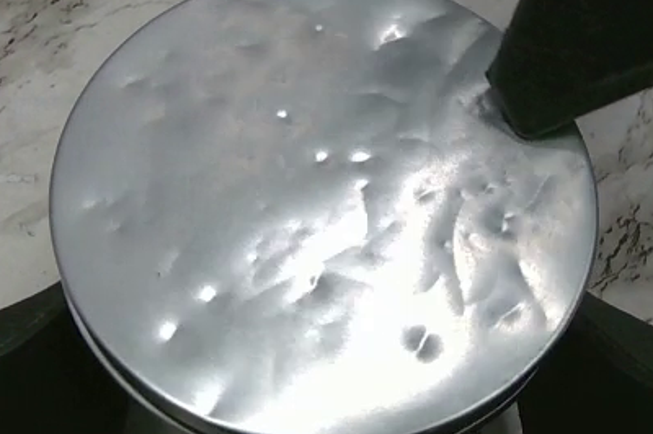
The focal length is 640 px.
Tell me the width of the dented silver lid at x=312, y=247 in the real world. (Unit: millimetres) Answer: around 70 millimetres
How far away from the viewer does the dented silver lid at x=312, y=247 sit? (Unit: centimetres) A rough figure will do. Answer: around 9 centimetres
